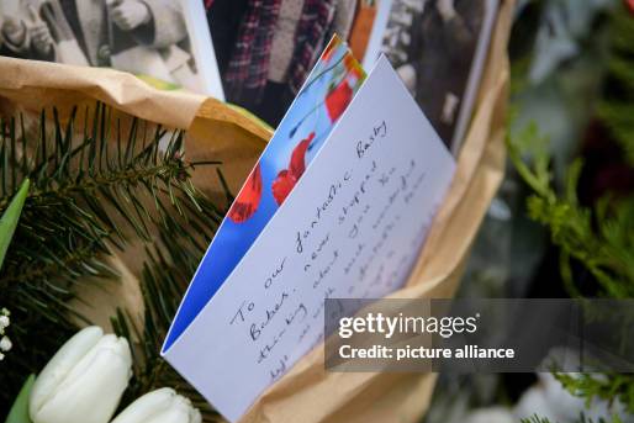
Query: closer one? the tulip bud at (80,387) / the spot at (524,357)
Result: the tulip bud at (80,387)
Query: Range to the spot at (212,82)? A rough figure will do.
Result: about 54 centimeters
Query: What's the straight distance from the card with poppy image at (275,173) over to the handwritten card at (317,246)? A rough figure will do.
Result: about 4 centimeters
